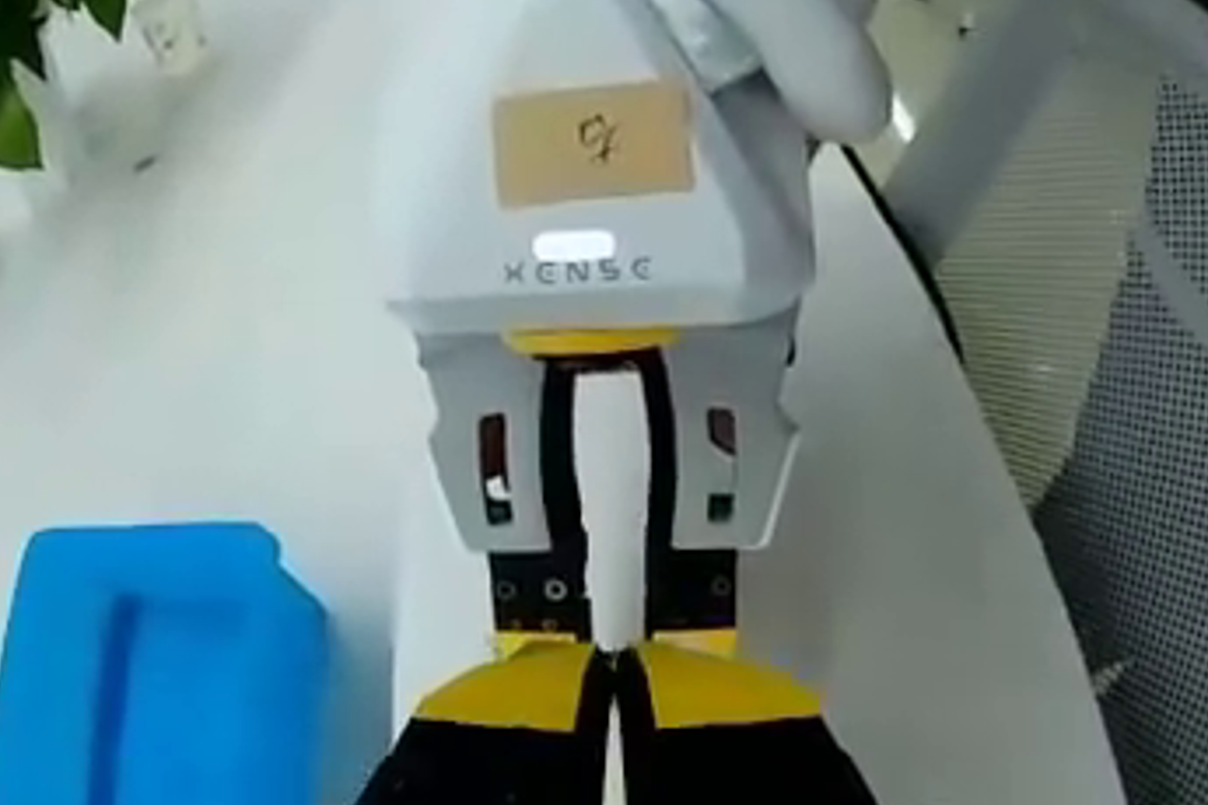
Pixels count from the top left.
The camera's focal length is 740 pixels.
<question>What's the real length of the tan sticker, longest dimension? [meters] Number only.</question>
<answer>0.025</answer>
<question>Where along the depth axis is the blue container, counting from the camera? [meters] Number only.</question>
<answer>0.222</answer>
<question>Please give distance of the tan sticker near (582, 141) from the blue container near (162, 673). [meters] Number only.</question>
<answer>0.267</answer>
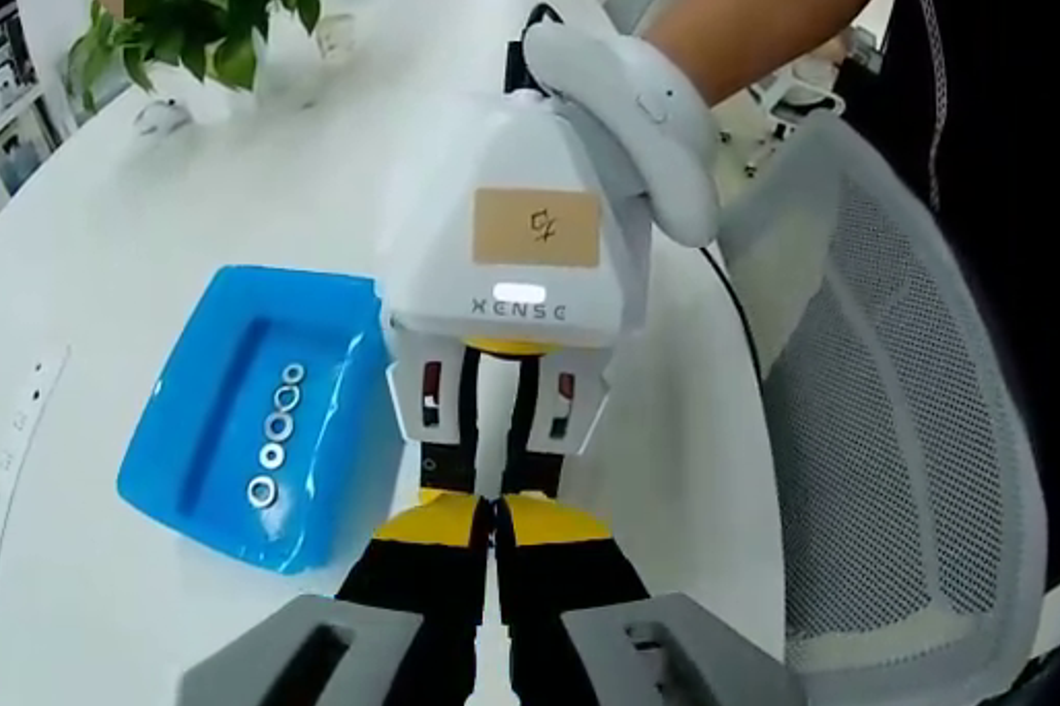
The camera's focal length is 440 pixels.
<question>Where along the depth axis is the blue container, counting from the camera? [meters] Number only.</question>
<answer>0.279</answer>
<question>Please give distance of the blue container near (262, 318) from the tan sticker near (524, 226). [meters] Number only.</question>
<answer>0.257</answer>
